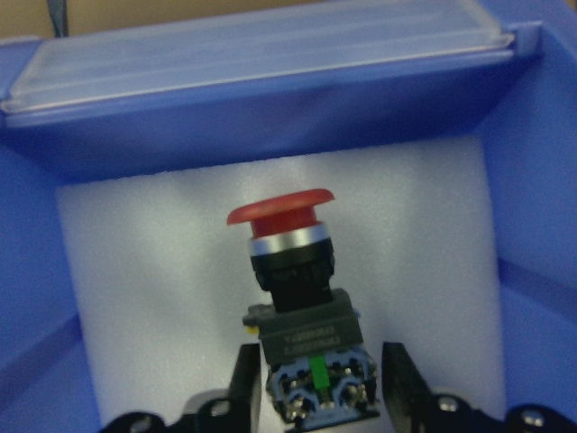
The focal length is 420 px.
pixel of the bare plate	Not found
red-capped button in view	1
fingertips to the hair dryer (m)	Not visible
